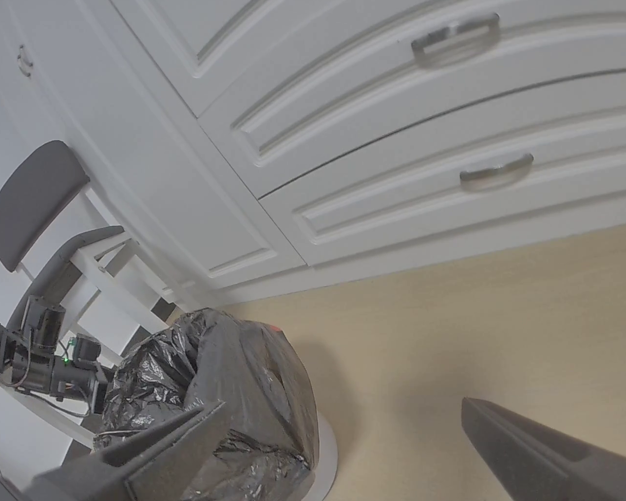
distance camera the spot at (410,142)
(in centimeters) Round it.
roughly 32 centimeters
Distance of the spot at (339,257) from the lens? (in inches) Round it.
roughly 20 inches
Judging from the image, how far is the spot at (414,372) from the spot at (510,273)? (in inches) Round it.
roughly 9 inches
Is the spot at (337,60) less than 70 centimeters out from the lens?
yes
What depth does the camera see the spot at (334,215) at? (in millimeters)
roughly 450 millimeters
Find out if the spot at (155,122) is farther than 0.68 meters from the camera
no
